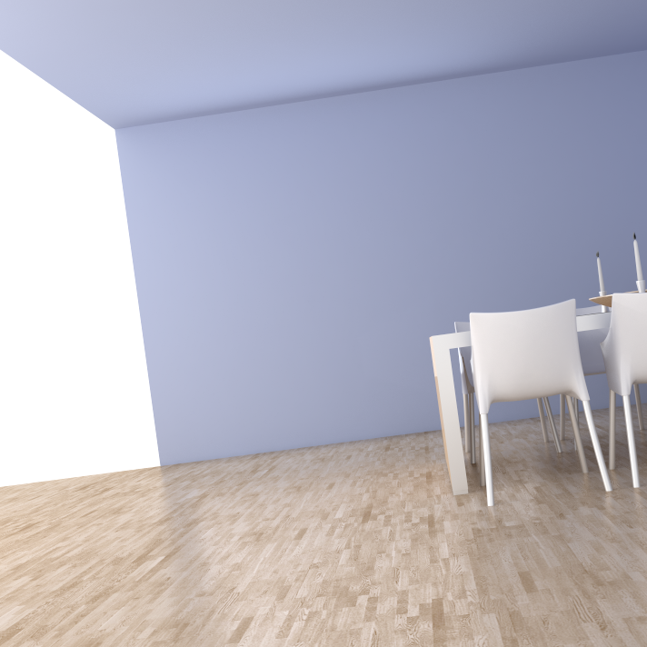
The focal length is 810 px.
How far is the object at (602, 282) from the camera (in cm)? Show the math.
Edge pixels: (598, 251), (605, 312)
Physical span ≈ 33.5 cm
Span in the image = √((605 − 598)² + (312 − 251)²) = 61 px
Distance = focal length × physical span ÷ span in the image = 810 × 33.5 ÷ 61 = 444.8 cm
